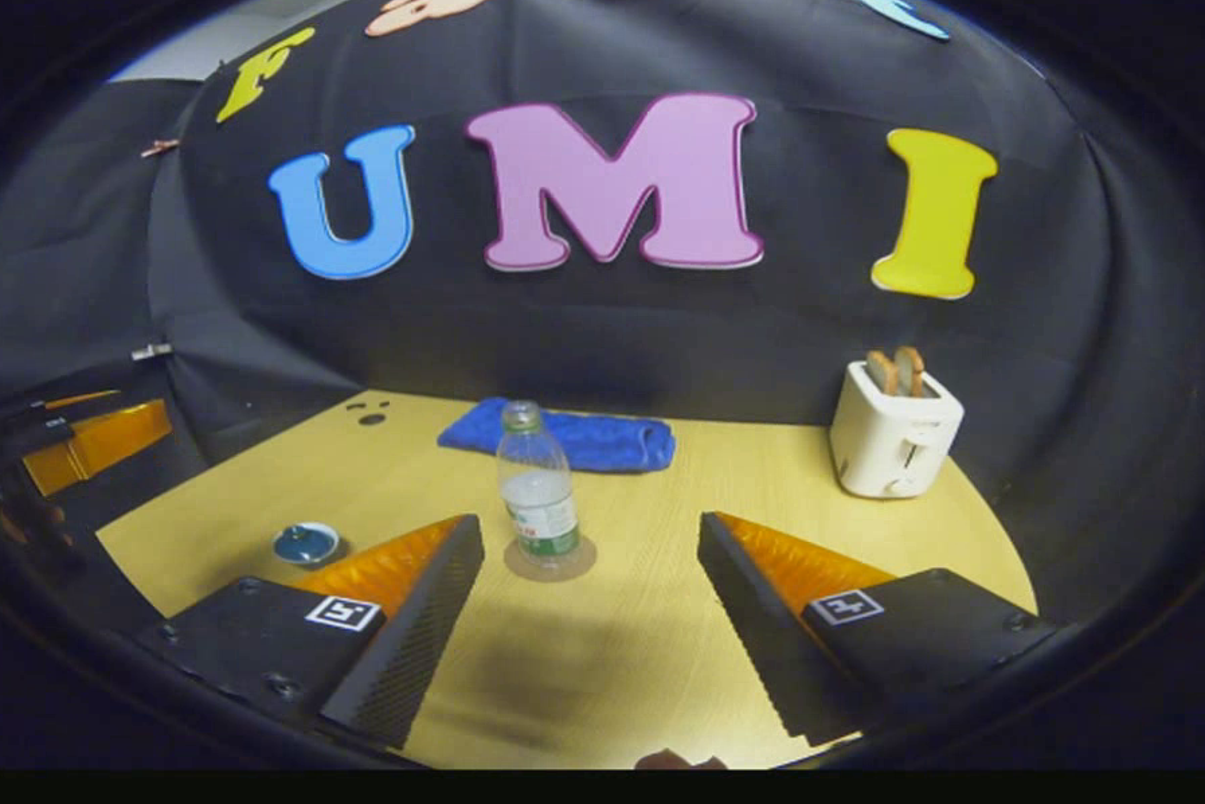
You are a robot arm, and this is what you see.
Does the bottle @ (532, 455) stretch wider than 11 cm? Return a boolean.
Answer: false
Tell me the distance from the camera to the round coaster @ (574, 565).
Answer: 40.3 cm
